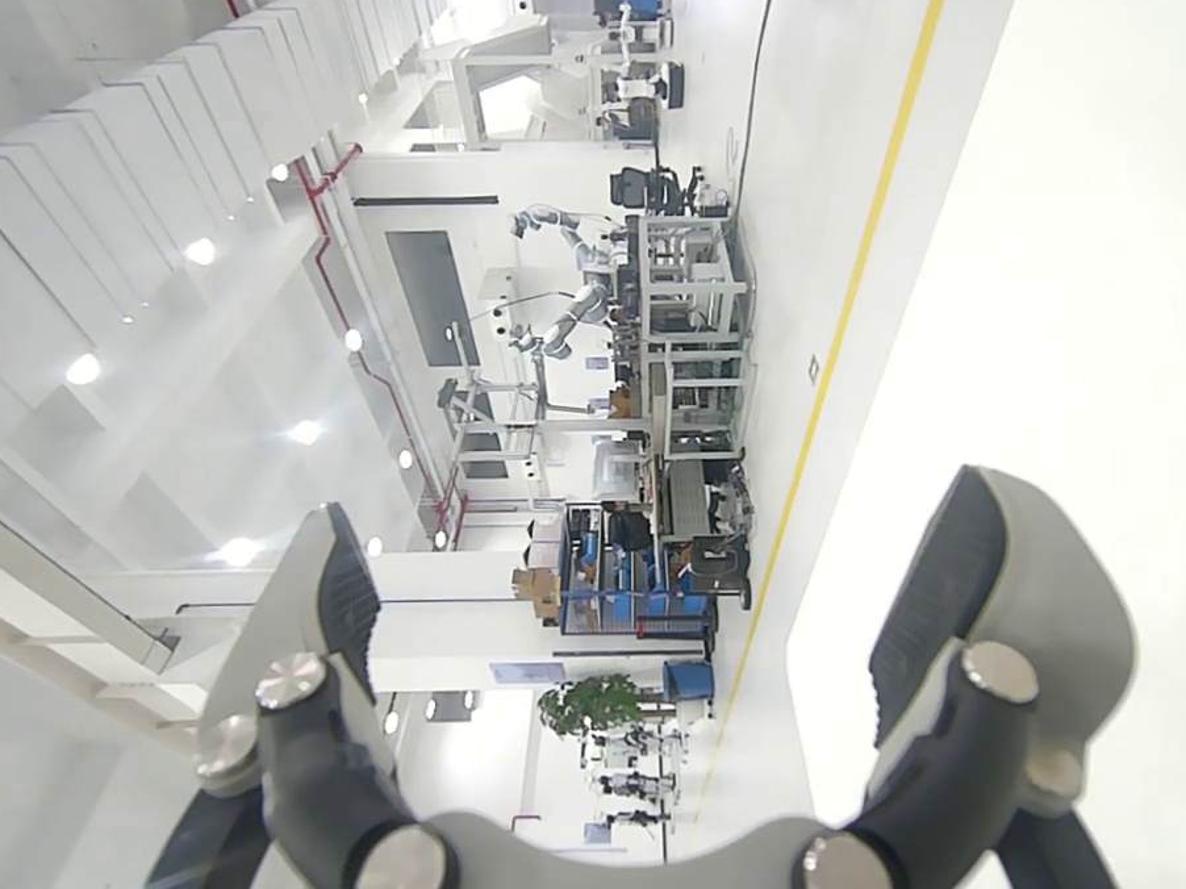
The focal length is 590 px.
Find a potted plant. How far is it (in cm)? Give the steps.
Position in the image: (600, 700)
Endpoints: (541, 715), (637, 693)
Span in the image = sqrt((637 - 541)^2 + (715 - 693)^2) = 98 px
True span: about 108.1 cm
Depth = focal length * true span / span in the image = 590 * 108.1 / 98 = 650.8 cm
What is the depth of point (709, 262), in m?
4.401
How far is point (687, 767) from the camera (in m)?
6.378
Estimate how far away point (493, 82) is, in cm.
613.3
